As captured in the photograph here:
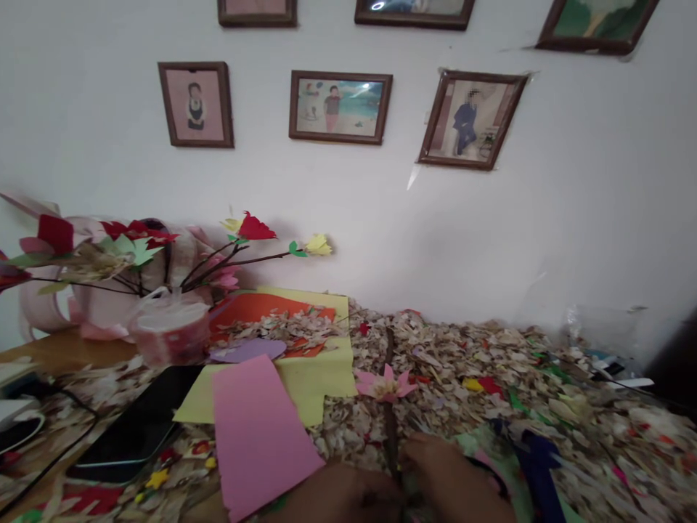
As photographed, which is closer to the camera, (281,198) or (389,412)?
(389,412)

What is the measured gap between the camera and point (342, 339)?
0.509 meters

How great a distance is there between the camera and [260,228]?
466 millimetres

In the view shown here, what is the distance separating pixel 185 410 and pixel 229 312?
28.4cm

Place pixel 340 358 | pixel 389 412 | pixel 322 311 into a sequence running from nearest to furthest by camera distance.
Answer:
pixel 389 412
pixel 340 358
pixel 322 311

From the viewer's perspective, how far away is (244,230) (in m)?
0.472

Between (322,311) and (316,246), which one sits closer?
(316,246)

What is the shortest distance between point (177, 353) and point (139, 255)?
218 millimetres

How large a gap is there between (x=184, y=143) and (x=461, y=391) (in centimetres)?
88.8

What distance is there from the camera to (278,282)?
641mm

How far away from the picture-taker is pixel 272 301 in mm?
622

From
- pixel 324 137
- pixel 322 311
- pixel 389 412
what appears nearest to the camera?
pixel 389 412

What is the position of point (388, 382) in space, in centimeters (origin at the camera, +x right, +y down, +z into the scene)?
(6.8, 26.9, 38.3)

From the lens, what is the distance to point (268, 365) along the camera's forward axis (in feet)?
1.308

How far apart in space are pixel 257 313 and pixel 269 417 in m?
0.303

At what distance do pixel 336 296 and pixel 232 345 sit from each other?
10.68 inches

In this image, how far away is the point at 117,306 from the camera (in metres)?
0.443

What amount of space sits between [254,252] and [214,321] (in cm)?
23.2

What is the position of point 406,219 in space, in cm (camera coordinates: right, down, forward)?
(13.7, -13.1, 53.3)

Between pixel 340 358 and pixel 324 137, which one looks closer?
pixel 340 358

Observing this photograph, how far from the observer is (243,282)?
64.8cm

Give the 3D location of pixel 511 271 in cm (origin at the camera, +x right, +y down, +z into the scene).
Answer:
(39.1, 3.2, 53.1)

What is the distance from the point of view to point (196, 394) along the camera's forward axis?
1.140 ft
